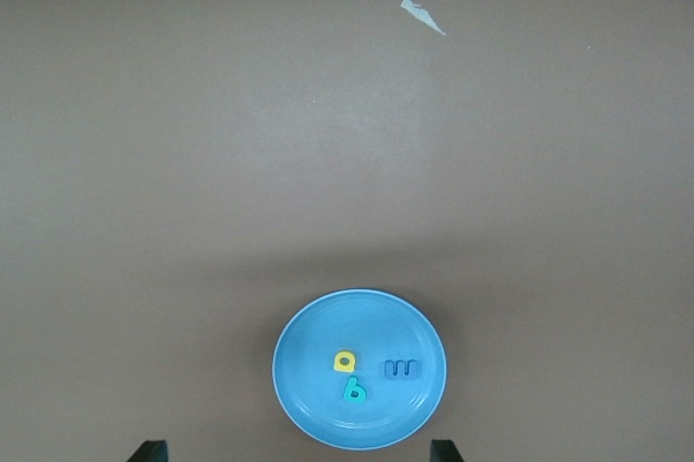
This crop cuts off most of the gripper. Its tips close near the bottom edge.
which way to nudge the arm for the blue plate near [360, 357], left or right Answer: I'm going with right.
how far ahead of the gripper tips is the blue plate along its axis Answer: 36 centimeters along the approach axis.
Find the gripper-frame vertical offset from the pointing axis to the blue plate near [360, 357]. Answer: Move the gripper 6 centimeters down.
